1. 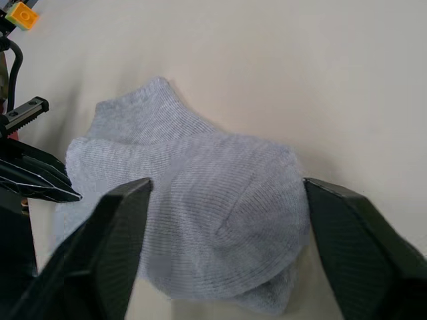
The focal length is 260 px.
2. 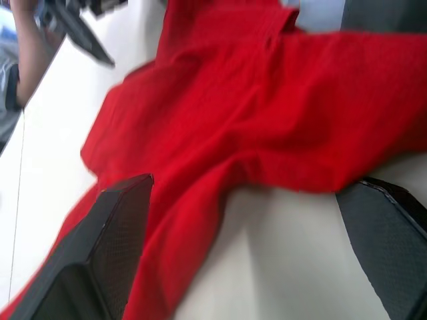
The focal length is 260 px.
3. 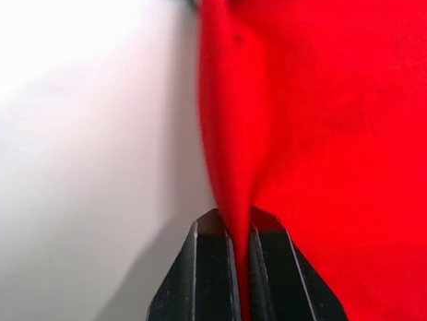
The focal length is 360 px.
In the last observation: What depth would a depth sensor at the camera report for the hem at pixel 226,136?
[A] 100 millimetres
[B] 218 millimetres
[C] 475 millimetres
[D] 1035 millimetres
[A]
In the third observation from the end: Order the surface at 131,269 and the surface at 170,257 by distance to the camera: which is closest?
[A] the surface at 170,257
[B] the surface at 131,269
[B]
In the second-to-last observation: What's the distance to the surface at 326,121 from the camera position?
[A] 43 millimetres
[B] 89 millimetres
[B]
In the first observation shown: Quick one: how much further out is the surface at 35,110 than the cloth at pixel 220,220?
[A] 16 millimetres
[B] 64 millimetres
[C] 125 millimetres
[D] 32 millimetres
[C]
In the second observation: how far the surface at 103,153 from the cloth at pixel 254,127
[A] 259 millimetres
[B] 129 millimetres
[B]
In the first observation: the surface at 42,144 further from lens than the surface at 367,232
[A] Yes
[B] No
[A]
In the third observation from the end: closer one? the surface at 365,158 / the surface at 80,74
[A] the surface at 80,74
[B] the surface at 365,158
[B]
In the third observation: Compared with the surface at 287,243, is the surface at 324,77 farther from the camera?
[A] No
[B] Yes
[B]
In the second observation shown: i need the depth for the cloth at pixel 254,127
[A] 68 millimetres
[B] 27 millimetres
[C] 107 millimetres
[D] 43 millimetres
[C]
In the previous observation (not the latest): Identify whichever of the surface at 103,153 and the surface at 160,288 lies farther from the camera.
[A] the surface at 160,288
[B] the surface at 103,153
[B]
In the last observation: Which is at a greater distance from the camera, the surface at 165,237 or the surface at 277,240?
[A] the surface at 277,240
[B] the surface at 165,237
[B]
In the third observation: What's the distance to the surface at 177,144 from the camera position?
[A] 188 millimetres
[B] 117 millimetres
[B]
